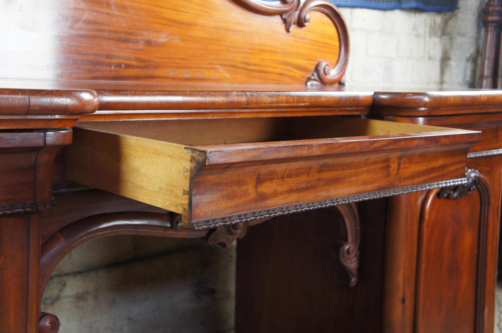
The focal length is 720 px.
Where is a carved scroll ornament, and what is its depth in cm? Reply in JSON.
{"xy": [462, 187], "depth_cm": 200.4}
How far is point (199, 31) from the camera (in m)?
2.063
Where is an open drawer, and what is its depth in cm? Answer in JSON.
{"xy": [264, 164], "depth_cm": 124.7}
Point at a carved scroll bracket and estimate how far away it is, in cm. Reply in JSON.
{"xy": [351, 241], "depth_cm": 195.1}
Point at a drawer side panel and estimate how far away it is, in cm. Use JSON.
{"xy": [131, 168], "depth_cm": 127.7}
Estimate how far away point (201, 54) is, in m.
2.075
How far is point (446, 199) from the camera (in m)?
1.985
